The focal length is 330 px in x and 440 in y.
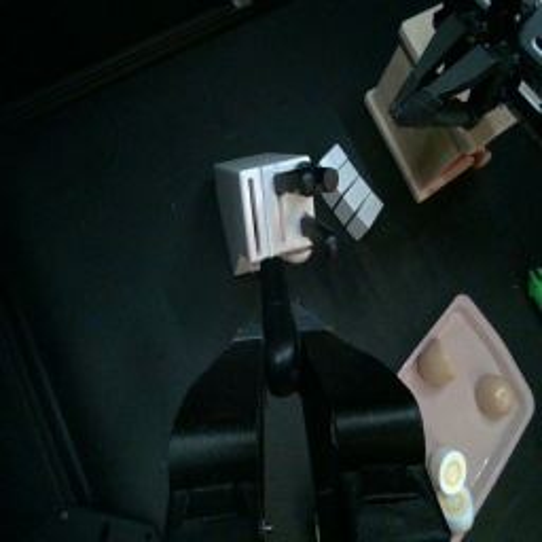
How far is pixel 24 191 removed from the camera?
40.1cm

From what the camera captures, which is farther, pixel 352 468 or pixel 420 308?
pixel 420 308

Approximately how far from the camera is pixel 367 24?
21.24 inches

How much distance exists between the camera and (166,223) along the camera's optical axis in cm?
41.8

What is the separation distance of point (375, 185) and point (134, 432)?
0.390m

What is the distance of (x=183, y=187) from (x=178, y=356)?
0.164 meters

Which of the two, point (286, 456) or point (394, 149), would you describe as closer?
point (286, 456)

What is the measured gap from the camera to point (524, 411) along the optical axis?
416 millimetres

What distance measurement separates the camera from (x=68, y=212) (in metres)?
0.403

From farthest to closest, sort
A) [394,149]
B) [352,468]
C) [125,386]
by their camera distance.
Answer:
[394,149] → [125,386] → [352,468]

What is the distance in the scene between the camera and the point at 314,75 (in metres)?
0.501

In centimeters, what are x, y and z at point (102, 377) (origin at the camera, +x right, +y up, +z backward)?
(-18.9, -8.8, -36.8)

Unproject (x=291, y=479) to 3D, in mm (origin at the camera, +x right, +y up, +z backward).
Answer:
(22, -174, -372)

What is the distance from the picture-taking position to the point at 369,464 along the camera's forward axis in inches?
2.82

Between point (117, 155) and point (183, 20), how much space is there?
0.177 meters

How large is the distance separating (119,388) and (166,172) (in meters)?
0.208

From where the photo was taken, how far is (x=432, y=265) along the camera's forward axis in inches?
17.98

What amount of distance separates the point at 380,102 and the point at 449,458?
1.203 ft

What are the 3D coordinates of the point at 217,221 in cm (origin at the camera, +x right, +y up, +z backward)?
(-7.0, 5.0, -42.8)

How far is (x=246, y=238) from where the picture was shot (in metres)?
0.313

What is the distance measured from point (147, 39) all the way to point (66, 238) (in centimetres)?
23.1

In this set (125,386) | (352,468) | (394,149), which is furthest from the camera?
(394,149)
